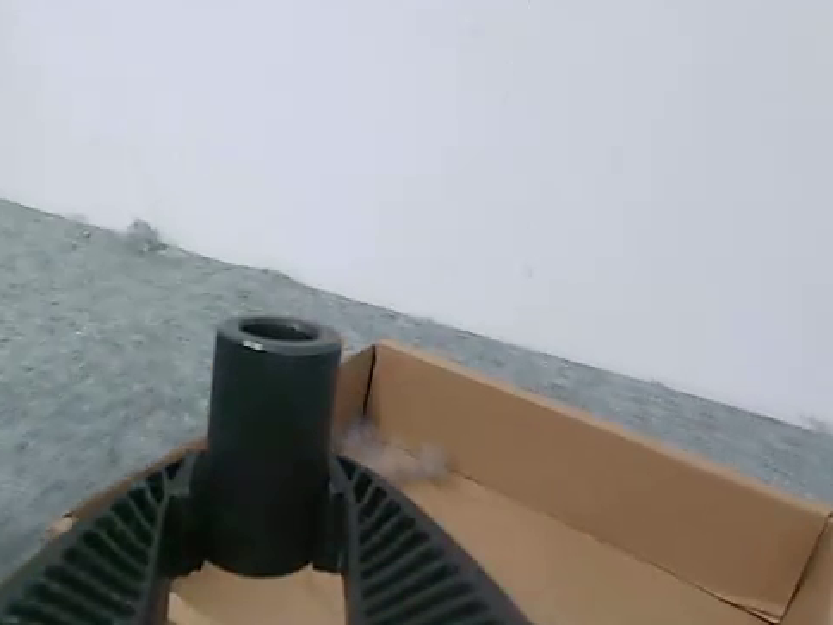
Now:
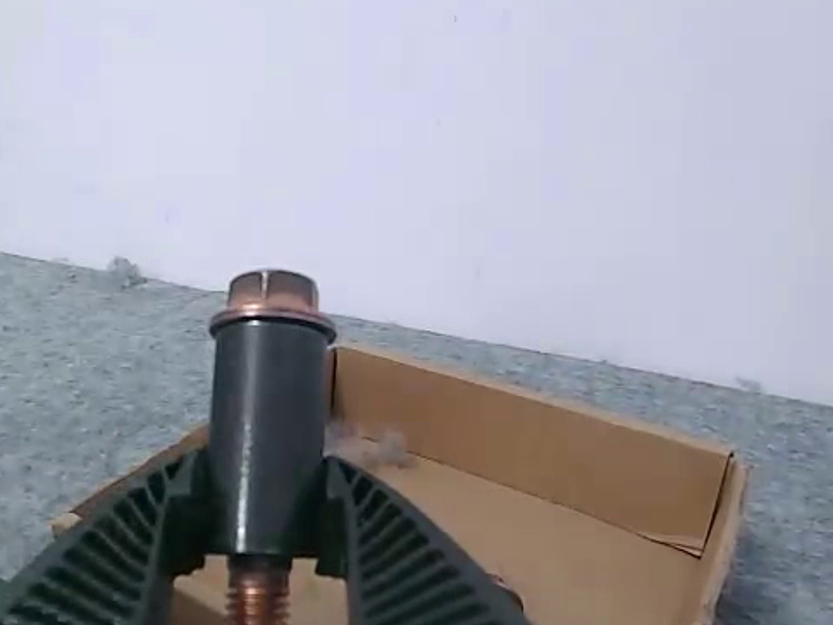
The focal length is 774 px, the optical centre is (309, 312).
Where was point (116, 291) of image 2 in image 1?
[132, 256]
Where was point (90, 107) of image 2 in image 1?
[122, 56]
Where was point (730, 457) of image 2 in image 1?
[829, 517]
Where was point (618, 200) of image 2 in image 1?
[695, 208]
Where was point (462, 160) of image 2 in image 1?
[523, 149]
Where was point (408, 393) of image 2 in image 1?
[453, 404]
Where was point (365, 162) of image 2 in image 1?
[416, 141]
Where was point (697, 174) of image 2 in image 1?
[789, 187]
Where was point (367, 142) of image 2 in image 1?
[420, 119]
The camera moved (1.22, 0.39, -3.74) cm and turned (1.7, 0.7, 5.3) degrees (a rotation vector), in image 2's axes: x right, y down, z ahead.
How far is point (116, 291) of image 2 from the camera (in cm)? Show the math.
Same point in image 1: (132, 256)
Lens distortion: small
With the camera's turn undone = (132, 256) rotated by (-1.7, -0.7, -5.3) degrees = (119, 296)
Shift in y = 296 - 291 = 5 px, too small to triangulate
Depth ≈ 57.0 cm
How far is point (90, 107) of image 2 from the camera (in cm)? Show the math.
Same point in image 1: (122, 56)
Lens distortion: small
With the camera's turn undone = (122, 56) rotated by (-1.7, -0.7, -5.3) degrees = (92, 99)
Shift in y = 99 - 107 = -8 px, too small to triangulate
Depth ≈ 57.8 cm
